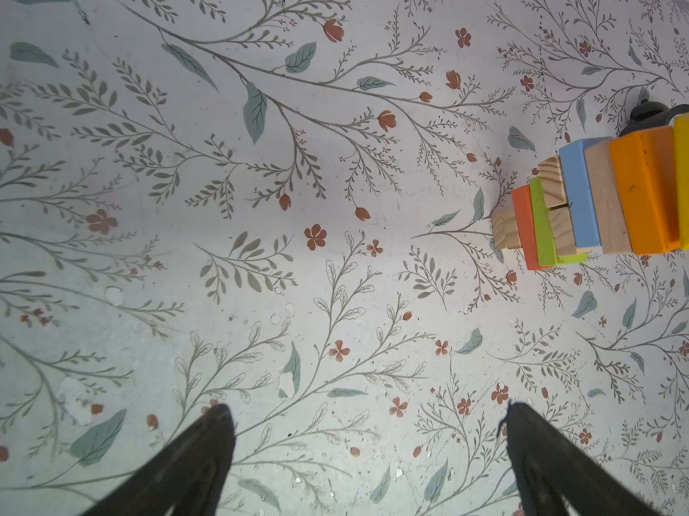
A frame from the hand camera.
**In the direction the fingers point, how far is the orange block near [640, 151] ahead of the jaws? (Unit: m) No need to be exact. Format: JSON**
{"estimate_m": 0.09}

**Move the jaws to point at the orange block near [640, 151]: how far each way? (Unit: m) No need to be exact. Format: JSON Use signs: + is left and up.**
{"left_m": -0.13, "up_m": 0.07}

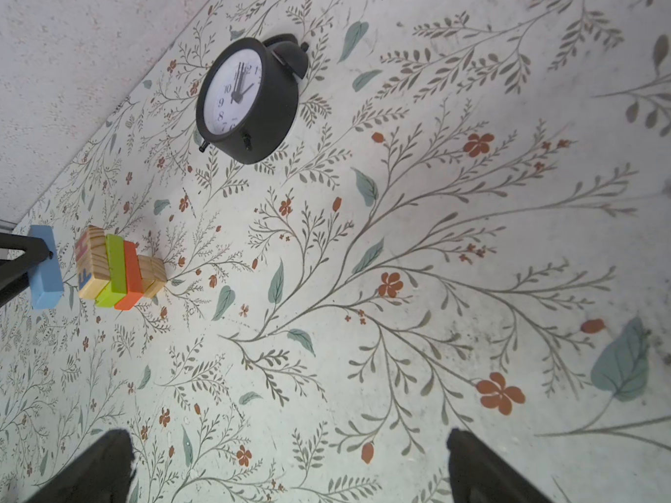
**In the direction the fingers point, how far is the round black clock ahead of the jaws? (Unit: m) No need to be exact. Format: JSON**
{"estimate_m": 0.24}

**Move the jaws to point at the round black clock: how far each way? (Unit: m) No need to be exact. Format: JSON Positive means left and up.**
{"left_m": 0.03, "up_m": 0.07}

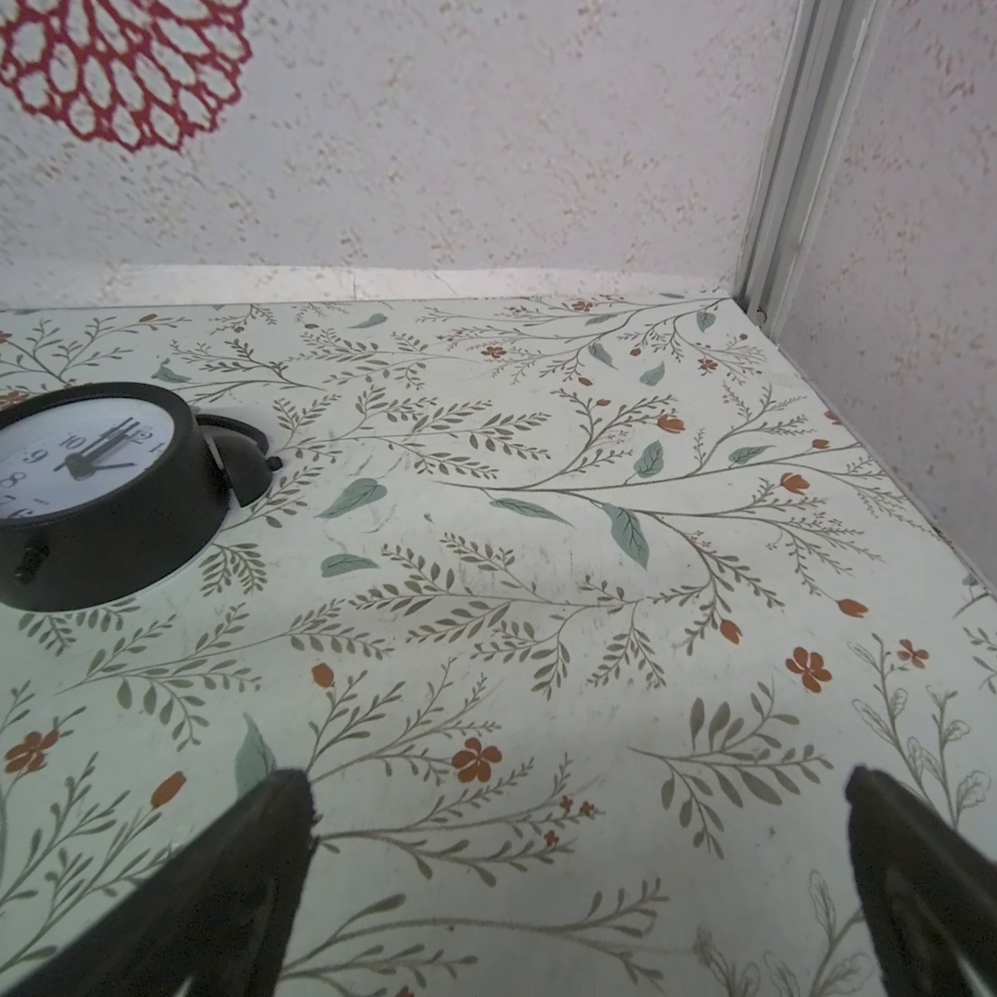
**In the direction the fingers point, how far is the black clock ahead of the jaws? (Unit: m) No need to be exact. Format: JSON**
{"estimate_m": 0.11}

